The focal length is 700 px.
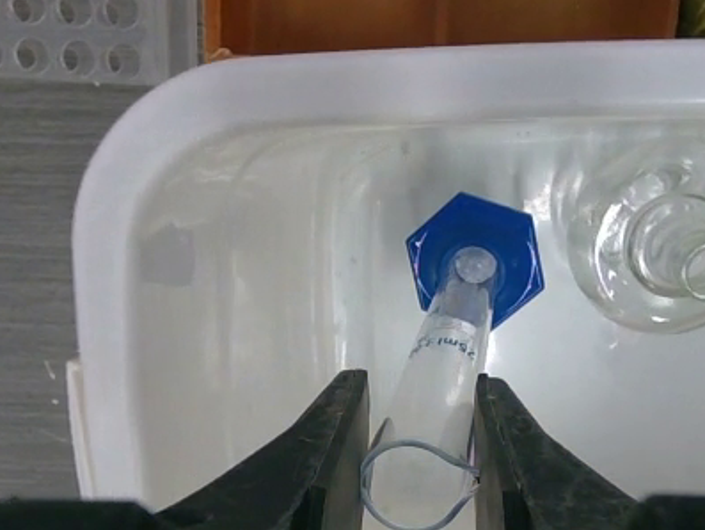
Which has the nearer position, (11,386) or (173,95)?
(173,95)

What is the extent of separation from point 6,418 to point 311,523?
352 mm

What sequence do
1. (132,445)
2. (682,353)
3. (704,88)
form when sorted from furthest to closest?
(682,353)
(132,445)
(704,88)

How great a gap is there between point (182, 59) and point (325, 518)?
0.829 feet

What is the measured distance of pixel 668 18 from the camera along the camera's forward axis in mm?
243

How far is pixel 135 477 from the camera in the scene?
0.551 ft

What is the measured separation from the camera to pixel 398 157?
1.028 feet

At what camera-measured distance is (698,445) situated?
0.32m

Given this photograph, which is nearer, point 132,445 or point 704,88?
point 704,88

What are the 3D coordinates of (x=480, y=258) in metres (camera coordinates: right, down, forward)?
(0.048, -0.002, 0.259)

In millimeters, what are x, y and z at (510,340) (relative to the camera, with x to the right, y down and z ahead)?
(76, 36, 326)

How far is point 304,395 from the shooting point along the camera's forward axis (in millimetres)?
350

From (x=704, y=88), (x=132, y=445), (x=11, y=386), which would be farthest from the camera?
(x=11, y=386)

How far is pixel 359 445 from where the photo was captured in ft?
0.41

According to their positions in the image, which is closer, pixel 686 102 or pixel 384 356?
pixel 686 102

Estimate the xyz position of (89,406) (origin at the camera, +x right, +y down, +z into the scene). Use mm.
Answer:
(-60, 32, 164)

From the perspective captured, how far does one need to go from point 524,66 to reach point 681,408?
25.1cm

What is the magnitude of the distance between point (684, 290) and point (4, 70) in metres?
0.28

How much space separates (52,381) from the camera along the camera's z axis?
1.208 feet

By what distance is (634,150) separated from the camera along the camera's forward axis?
261 millimetres

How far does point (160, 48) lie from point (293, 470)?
23.8 centimetres

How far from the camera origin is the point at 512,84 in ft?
0.44

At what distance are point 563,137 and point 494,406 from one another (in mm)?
207
